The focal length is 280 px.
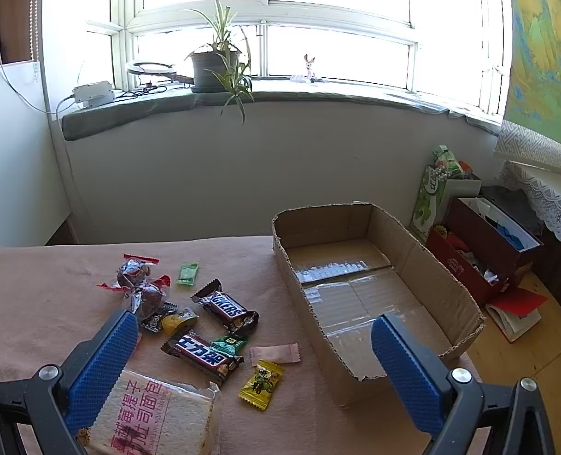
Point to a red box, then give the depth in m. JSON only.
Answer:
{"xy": [486, 251], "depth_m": 0.662}

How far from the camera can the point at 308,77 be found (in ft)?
4.12

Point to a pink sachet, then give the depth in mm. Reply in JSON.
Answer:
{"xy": [276, 353], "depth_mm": 267}

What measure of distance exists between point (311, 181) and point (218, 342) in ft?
2.11

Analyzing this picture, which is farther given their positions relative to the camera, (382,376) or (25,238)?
(25,238)

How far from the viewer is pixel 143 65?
1002mm

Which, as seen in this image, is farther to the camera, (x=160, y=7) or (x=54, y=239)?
(x=160, y=7)

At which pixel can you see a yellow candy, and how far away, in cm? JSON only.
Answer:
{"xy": [262, 380], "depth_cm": 23.4}

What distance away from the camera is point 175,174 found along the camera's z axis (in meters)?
0.75

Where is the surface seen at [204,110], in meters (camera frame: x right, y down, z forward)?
(-0.191, -0.307, 0.675)

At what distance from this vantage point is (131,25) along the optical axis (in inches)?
40.19

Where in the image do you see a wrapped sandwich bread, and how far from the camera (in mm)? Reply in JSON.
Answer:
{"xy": [159, 430], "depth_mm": 153}

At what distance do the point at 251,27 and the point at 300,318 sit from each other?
142.1 cm

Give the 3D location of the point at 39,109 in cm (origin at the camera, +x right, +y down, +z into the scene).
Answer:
(-66.8, -34.5, 53.2)

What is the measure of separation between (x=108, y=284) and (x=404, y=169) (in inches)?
34.27

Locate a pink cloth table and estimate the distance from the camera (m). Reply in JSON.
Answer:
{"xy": [20, 292], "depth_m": 0.290}

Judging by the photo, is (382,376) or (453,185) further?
(453,185)

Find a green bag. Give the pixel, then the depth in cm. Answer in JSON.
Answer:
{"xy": [433, 191], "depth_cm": 83.2}

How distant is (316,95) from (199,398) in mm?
731

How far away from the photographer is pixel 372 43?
128.7 centimetres

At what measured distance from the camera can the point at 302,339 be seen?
28.8cm

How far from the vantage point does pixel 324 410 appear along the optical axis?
0.22 metres

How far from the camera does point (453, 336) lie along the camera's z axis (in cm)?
26.5
